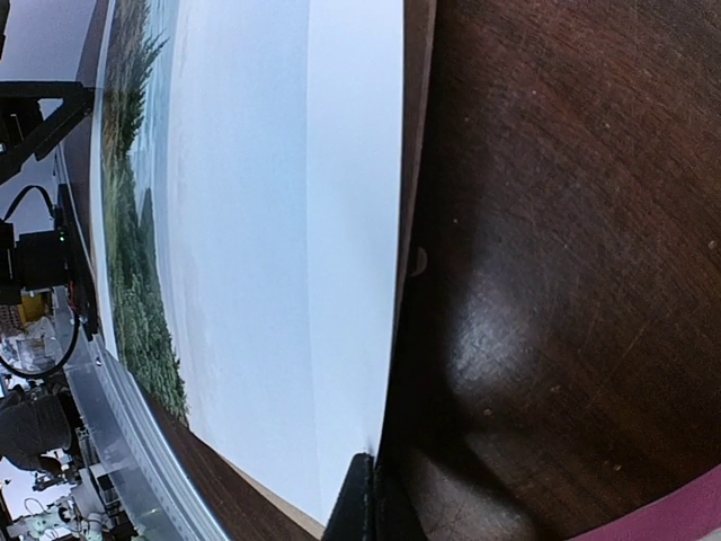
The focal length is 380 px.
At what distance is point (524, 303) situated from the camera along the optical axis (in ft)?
0.250

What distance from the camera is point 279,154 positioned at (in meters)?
0.109

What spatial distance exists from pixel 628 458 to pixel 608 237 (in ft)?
0.162

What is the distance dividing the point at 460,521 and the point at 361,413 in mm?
45

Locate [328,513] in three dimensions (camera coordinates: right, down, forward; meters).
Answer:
(-0.014, 0.093, 0.124)

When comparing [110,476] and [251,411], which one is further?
[110,476]

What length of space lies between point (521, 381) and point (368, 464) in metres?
0.041

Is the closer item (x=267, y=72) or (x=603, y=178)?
(x=603, y=178)

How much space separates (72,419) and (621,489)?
10.052 feet

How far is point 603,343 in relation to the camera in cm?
6.6

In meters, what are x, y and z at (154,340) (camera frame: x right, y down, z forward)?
(-0.124, 0.043, 0.198)

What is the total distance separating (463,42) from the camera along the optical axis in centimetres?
7.4

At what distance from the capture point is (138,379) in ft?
0.798

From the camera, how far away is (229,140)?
0.125 metres

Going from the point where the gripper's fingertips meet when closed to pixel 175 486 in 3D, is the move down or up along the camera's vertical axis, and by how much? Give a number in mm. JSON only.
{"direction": "down", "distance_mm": 123}

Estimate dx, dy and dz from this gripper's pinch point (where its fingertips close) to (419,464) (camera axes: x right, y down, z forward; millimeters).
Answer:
(14, 1, 7)

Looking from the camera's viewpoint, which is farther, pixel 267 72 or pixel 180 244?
pixel 180 244

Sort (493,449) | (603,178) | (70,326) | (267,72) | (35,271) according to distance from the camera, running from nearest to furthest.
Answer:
(603,178) → (493,449) → (267,72) → (35,271) → (70,326)

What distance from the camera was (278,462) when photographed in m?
0.137

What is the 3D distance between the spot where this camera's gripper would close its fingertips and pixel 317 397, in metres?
0.031

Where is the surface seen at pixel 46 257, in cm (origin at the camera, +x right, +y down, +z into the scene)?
(-33.2, -1.1, 30.1)

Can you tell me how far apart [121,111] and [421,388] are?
0.244m

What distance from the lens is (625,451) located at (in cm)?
6.4

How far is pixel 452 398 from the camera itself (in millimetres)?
90

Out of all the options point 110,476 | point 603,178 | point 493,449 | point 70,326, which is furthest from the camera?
point 110,476

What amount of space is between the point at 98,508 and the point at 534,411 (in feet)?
3.447

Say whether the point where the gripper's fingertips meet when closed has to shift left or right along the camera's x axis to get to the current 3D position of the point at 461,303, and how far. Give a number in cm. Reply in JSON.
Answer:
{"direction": "right", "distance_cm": 2.0}
